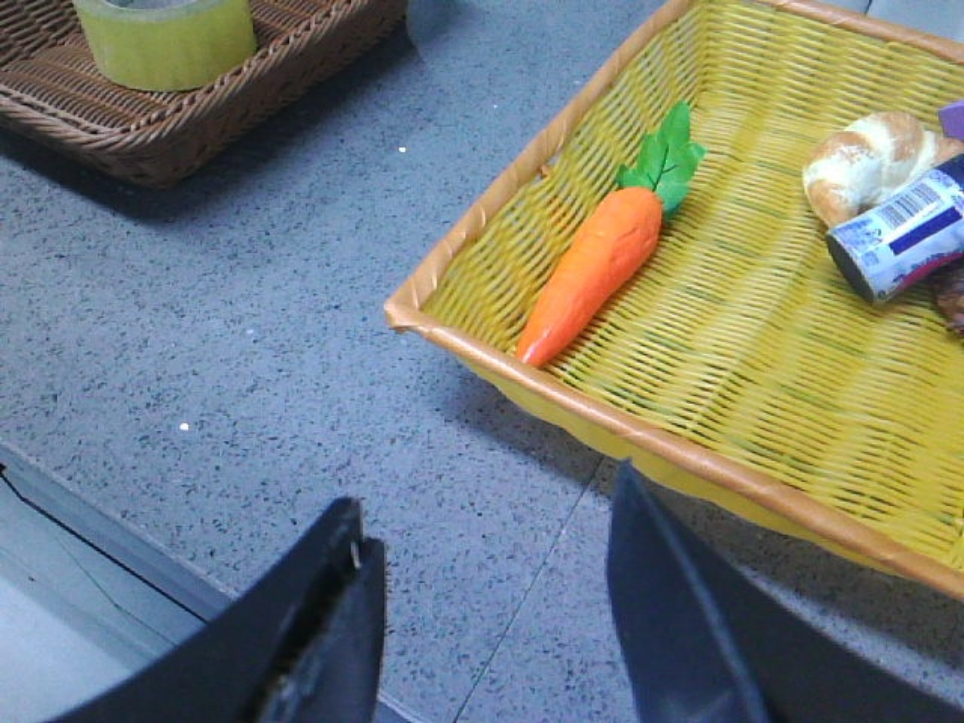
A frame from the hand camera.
<question>Sweeping your eyes across this photo in one direction, from which side, right or left, should you start so that the orange toy carrot is seen before the small bottle at (884, 249)?</question>
<answer>Left.</answer>
<question>If this photo were turned upside down, would the orange toy carrot show up to the right or left of the small bottle at (884, 249)?</question>
<answer>Right.</answer>
<question>If you faced the camera, which of your ears, left or right, would be nearer to the brown basket at (148, 139)?</question>
<answer>Right.</answer>
